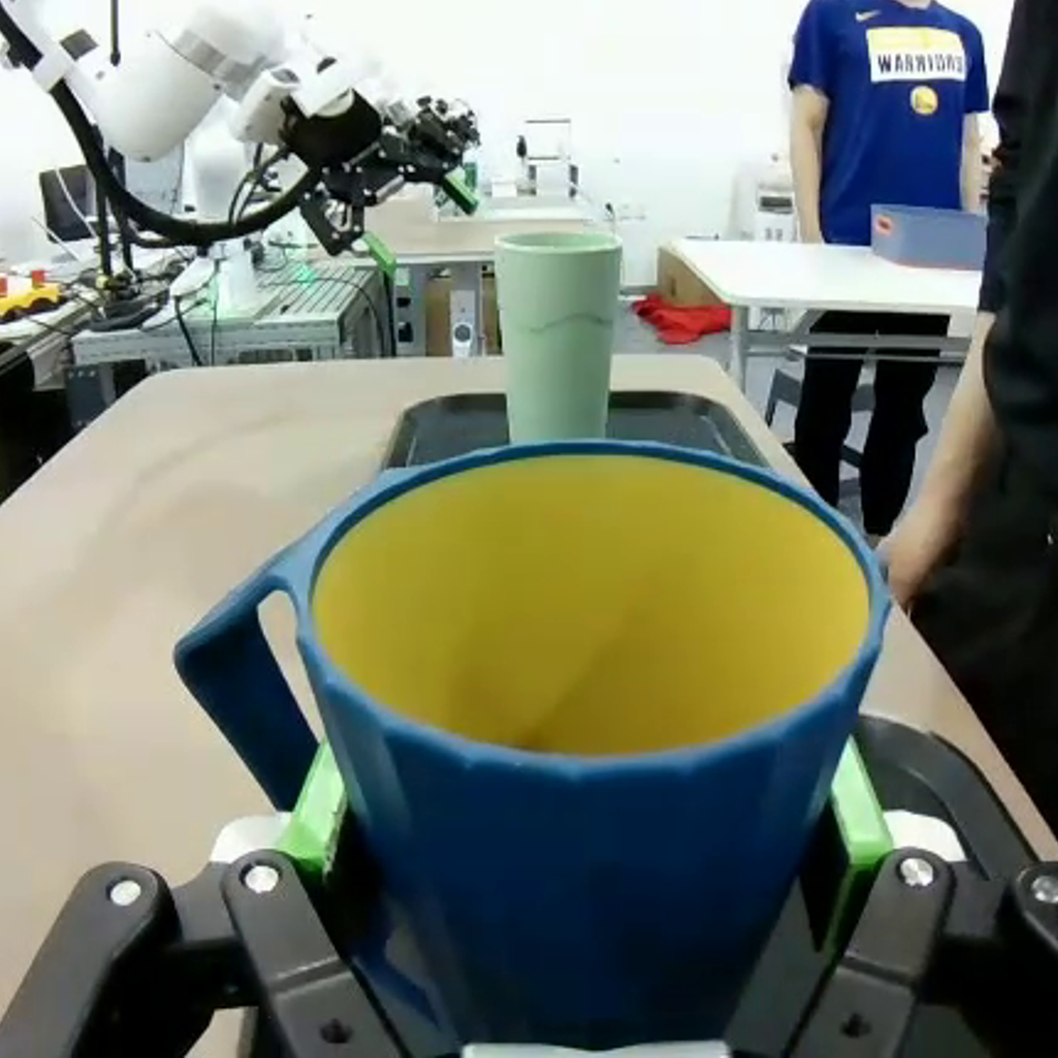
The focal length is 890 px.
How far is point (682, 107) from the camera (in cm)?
423.5
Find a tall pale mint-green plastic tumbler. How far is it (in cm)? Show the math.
Location: (559, 281)
Edges: (503, 338), (611, 338)
Apparent size = 611 - 503 = 108 px
Physical size ≈ 7.2 cm
Depth = focal length × physical size / apparent size = 890 × 7.2 / 108 = 59.3 cm
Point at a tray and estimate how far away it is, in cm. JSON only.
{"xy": [461, 424], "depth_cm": 71.2}
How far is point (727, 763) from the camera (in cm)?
7.9
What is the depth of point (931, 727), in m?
0.370
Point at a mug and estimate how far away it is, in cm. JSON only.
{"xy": [591, 658], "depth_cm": 14.9}
